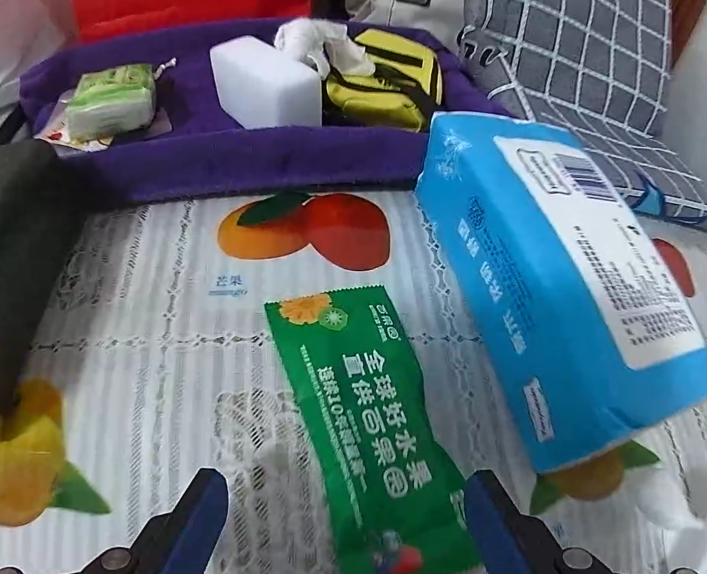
Operator: The yellow pouch near (387, 83) or the flat green wipe packet near (370, 440): which one is nearer the camera?
Robot: The flat green wipe packet
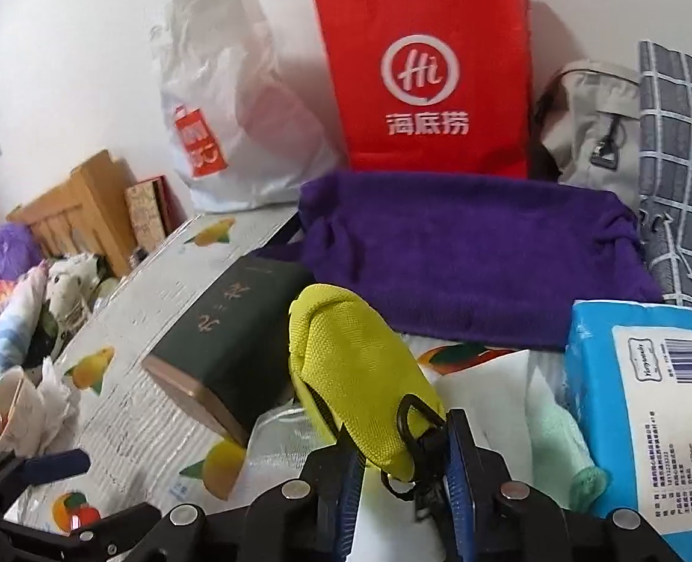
Operator: The surface at (324, 182) or the blue tissue pack near (675, 422): which one is nearer the camera?
Robot: The blue tissue pack near (675, 422)
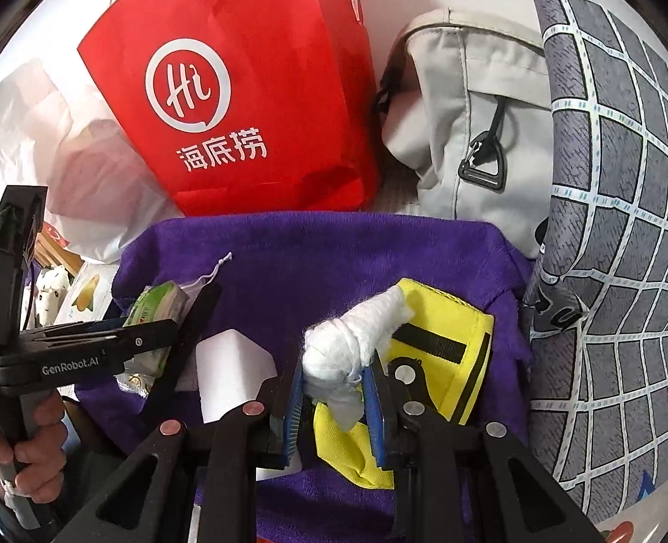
Operator: The grey backpack near (474, 112) or the surface at (324, 490): which one is nearer the camera?
Robot: The surface at (324, 490)
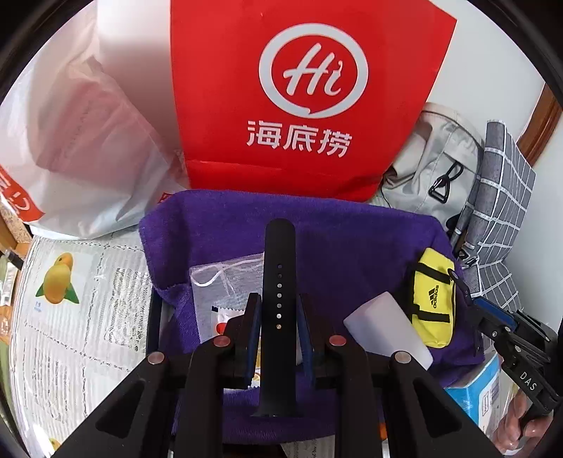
Operator: The red paper bag near (299, 98) or the purple towel near (352, 246): which one is nearer the camera?
Robot: The red paper bag
